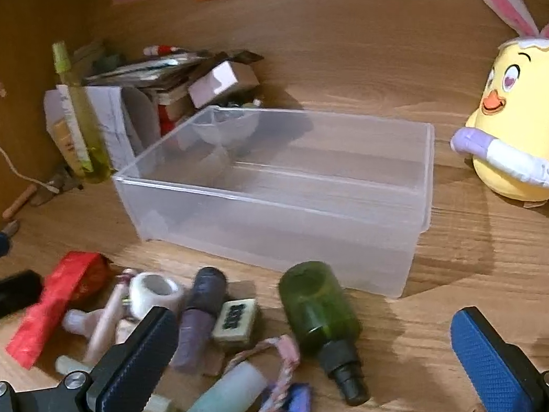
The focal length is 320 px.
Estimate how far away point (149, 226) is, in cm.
28.4
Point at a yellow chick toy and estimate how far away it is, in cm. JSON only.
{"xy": [530, 128], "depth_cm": 23.5}
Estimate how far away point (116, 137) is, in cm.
36.4
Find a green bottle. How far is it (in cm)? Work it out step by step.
Pixel: (324, 322)
Endpoints: (300, 347), (358, 320)
Span in pixels = sqrt((358 - 300)^2 + (347 - 320)^2) = 64 px
Real span: about 3.8 cm
Distance = focal length * real span / span in pixels = 320 * 3.8 / 64 = 19.0 cm
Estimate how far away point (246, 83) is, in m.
0.404
